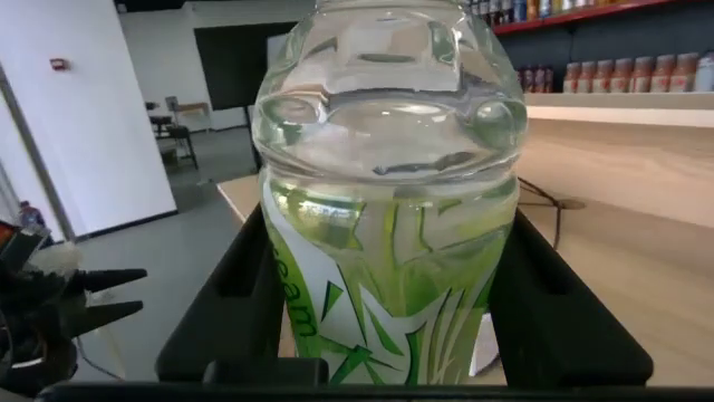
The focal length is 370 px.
- What's the as-the-crow-flies distance from the spot at pixel [547, 203] to the spot at pixel [573, 201]? I need it in cm.
- 4.2 cm
- If you measured from the camera, would the spot at pixel [678, 41] or the spot at pixel [663, 256] be closer?
- The spot at pixel [663, 256]
- Distance from the spot at pixel [532, 208] to the spot at pixel [678, 41]? I need it in cm.
- 165.7 cm
- Checking: how far is the spot at pixel [595, 281] from my camera right now? I need it in cm.
- 44.3 cm
- Now find how far the spot at pixel [595, 281] is from the spot at pixel [663, 256]. I need it in cm.
- 11.2 cm
- Which is closer to the camera if you compare the spot at pixel [547, 203] and the spot at pixel [691, 40]?
- The spot at pixel [547, 203]
- Distance of the spot at pixel [532, 208] from camera < 120 cm? Write 1 for yes and 0 for no.
- 1
